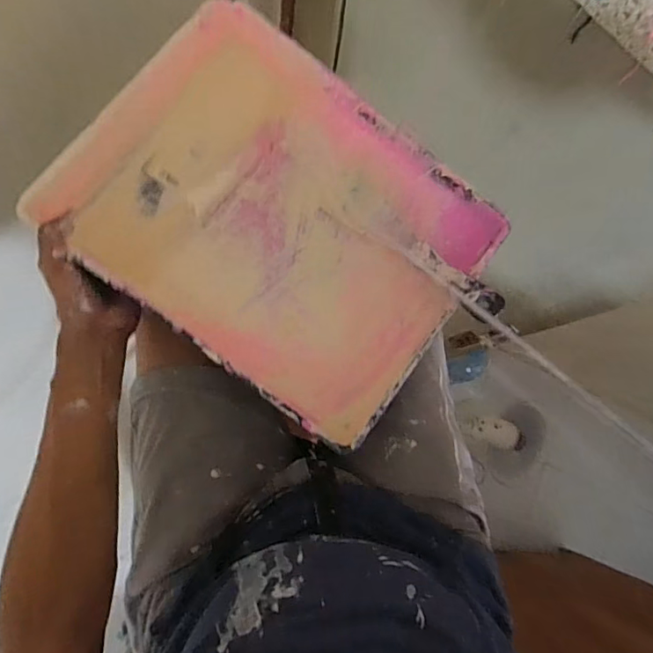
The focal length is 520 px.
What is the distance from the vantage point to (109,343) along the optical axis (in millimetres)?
446

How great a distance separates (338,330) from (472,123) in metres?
0.56

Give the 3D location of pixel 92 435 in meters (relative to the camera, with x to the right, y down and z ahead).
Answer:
(-0.186, 0.087, 0.416)

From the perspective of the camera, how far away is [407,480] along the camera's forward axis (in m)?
0.48

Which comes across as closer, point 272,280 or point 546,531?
point 272,280

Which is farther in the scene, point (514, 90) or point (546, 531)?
point (546, 531)

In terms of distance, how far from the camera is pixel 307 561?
387 millimetres

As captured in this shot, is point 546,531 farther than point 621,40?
Yes

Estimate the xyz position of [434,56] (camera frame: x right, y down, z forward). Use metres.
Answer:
(0.169, -0.423, 0.820)

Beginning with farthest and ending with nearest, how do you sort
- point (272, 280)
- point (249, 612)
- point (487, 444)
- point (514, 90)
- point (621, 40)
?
point (487, 444), point (514, 90), point (621, 40), point (272, 280), point (249, 612)

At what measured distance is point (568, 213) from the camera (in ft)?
2.85

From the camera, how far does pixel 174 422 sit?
49.3 cm

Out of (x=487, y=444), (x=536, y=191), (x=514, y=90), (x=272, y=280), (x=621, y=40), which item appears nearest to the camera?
(x=272, y=280)

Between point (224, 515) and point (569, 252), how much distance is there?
29.28 inches

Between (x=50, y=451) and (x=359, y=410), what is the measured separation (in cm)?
25.4

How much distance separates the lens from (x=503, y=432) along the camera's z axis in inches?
78.71

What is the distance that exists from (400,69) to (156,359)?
2.197ft

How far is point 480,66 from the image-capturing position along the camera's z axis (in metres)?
0.78

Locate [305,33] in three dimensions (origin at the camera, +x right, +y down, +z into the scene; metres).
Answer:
(-0.040, -0.566, 1.014)

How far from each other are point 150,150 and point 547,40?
510 mm

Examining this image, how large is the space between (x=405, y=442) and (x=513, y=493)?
6.284 feet

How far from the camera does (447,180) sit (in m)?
0.51

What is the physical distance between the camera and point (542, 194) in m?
0.88
